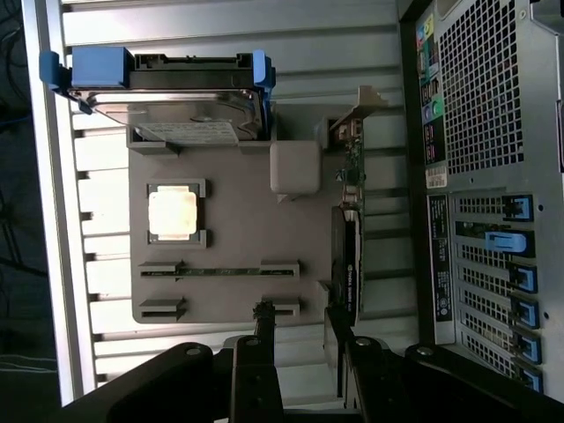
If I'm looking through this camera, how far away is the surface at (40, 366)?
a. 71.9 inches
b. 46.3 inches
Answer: b
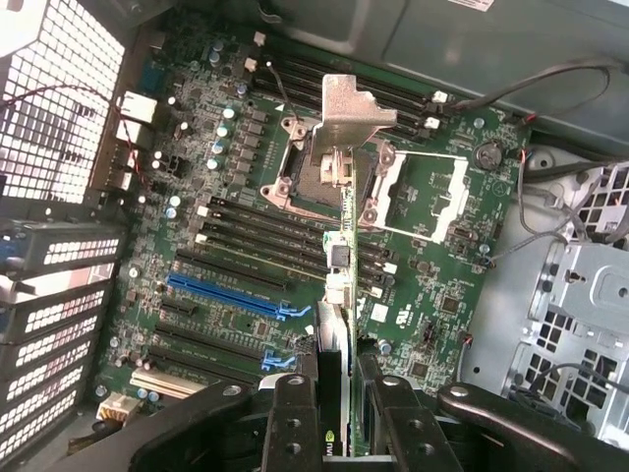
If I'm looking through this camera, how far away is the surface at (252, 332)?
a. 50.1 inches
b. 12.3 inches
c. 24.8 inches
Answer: b
